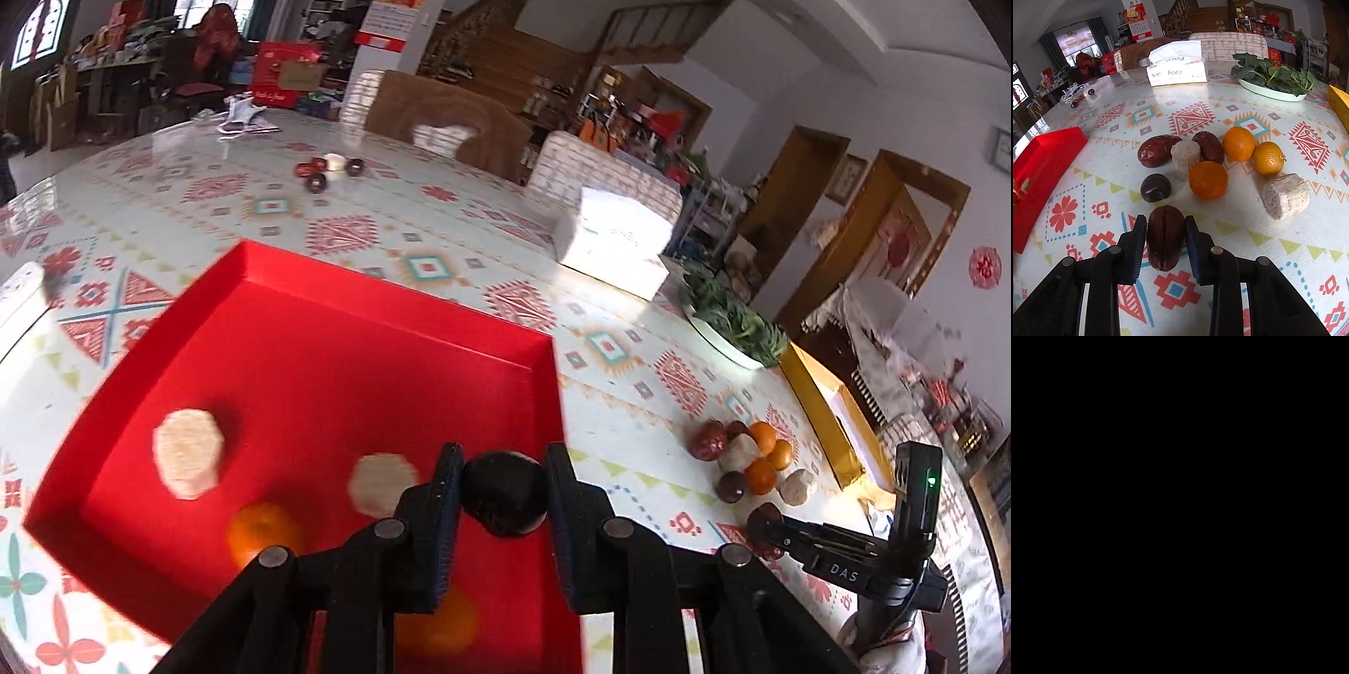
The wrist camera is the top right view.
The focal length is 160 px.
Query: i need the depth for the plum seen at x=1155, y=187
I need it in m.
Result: 0.136 m
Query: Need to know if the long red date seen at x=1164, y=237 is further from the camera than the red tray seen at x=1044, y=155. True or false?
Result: False
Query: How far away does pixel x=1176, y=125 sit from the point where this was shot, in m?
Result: 0.230 m
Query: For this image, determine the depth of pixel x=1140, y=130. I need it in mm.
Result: 238 mm
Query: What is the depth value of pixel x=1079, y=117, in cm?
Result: 35.8 cm
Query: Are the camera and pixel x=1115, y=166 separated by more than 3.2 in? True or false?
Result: True
